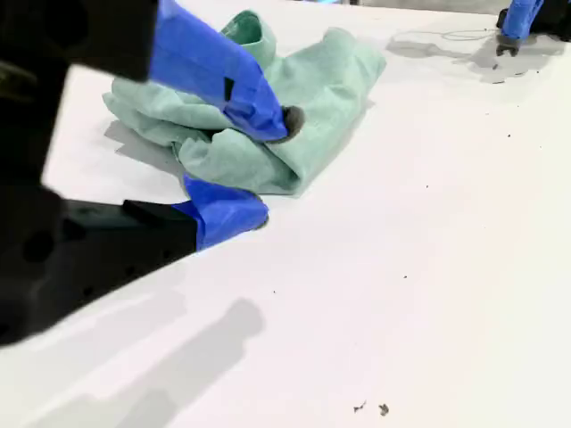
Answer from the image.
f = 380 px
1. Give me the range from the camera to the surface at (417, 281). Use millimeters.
174 mm.
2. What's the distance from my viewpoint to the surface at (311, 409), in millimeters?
129 mm.
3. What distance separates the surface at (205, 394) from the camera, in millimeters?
133 mm.
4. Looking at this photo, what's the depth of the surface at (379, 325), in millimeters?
155 mm.
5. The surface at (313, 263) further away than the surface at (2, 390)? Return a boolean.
True
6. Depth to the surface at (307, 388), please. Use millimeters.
135 mm.
